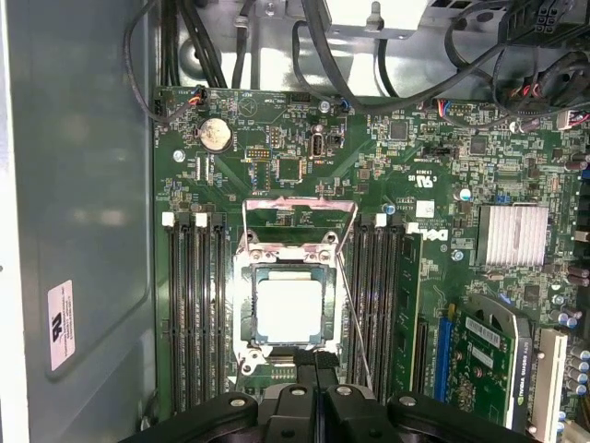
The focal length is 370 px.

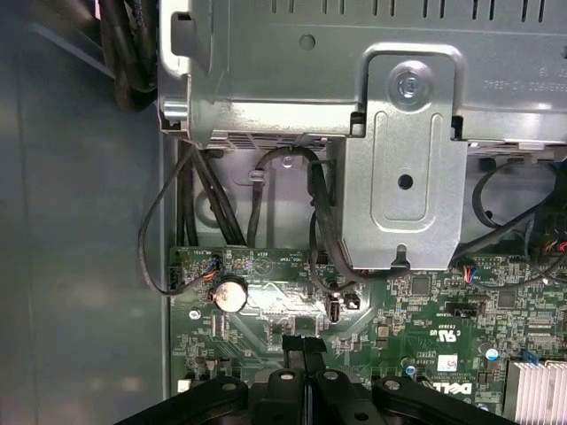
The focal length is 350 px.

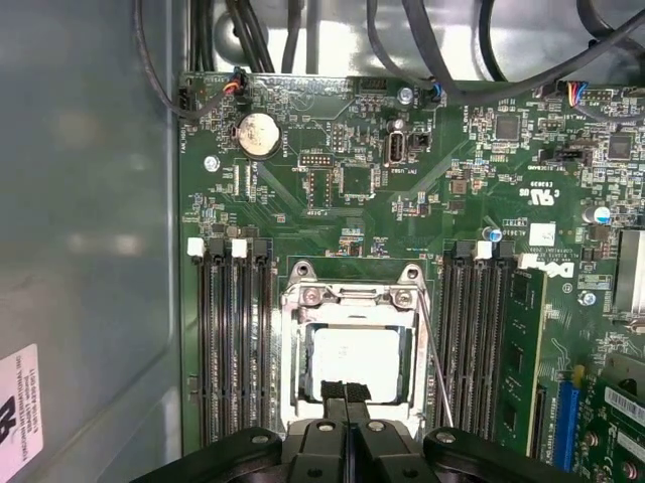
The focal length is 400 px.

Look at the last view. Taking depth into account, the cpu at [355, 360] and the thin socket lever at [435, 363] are 44 millimeters apart.
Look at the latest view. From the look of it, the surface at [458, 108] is 199 millimeters from the camera.
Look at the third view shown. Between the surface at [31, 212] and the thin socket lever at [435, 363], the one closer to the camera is the surface at [31, 212].
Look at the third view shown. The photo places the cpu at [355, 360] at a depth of 204 millimeters.
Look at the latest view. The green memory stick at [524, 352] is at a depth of 188 millimeters.
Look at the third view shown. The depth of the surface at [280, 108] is 198 millimeters.
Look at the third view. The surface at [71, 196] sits 116 millimeters from the camera.
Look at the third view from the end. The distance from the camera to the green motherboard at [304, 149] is 248 millimeters.
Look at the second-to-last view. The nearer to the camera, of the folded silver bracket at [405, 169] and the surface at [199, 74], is the surface at [199, 74].
